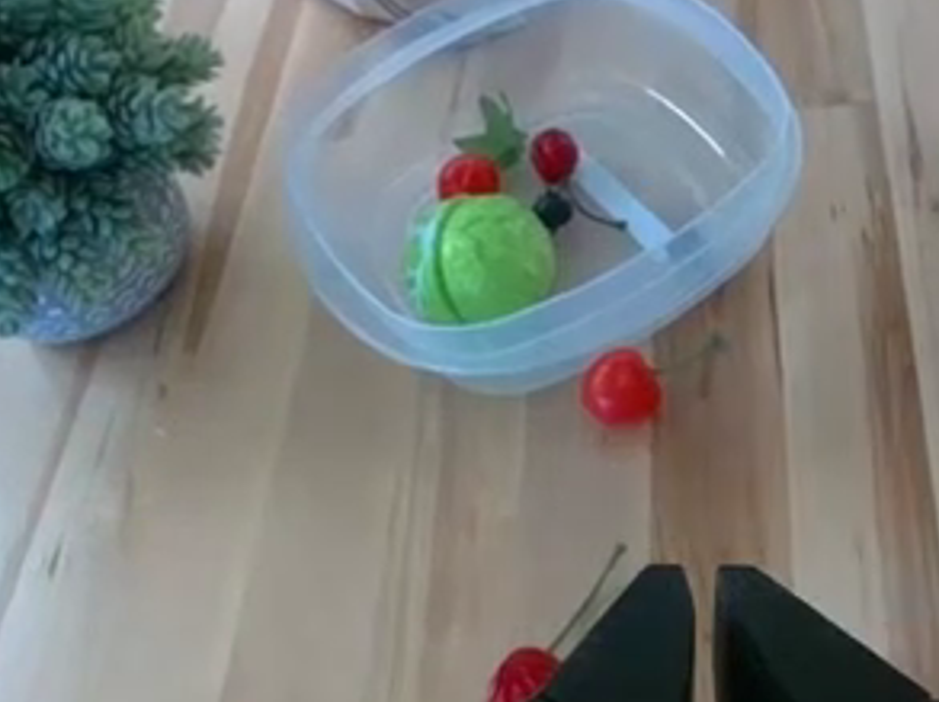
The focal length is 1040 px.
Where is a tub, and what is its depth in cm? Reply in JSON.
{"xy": [681, 136], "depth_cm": 41.9}
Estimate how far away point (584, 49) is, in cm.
45.9
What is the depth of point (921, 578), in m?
0.306
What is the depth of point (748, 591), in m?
0.098
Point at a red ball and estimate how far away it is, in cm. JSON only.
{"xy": [616, 386], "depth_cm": 34.1}
